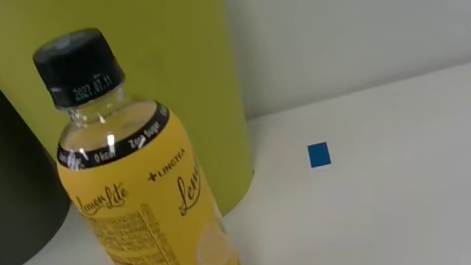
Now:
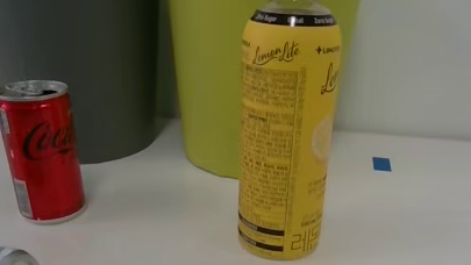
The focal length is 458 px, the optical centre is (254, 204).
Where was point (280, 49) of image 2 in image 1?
[103, 196]
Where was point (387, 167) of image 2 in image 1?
[326, 158]
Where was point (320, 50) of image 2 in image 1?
[154, 176]
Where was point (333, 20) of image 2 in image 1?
[158, 122]
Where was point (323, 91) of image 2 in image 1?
[184, 211]
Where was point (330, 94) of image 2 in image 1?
[196, 206]
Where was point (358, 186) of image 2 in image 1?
[297, 203]
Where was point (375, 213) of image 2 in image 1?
[320, 243]
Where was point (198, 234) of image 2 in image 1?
out of view
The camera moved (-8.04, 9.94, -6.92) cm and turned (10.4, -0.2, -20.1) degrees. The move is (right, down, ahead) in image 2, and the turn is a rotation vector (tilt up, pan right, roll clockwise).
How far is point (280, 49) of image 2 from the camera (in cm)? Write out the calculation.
In image 1: (103, 196)
Lens distortion: small
With the camera's turn undone = (103, 196) rotated by (-10.4, 0.2, 20.1) degrees = (102, 226)
Disparity in x = 102 - 280 = -178 px
Pixels from centre = 102 - 254 = -152 px
Depth = (focal length * move right - pixels from centre * move ahead) / disparity = (458 * (-8.04) - (-152) * (-6.92)) / (-178) = (-3682.32 - 1051.84) / (-178) = -4734.16 / (-178) = 26.6 cm
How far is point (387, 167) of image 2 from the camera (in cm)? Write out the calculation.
In image 1: (326, 158)
Lens distortion: small
With the camera's turn undone = (326, 158) rotated by (-10.4, 0.2, 20.1) degrees = (325, 268)
Disparity in y = 268 - 167 = 101 px
Pixels from centre = 268 - 204 = 64 px
Depth = (focal length * move down - pixels from centre * move ahead) / disparity = (458 * 9.94 - 64 * (-6.92)) / 101 = (4552.52 - (-442.88)) / 101 = 4995.4 / 101 = 49.5 cm
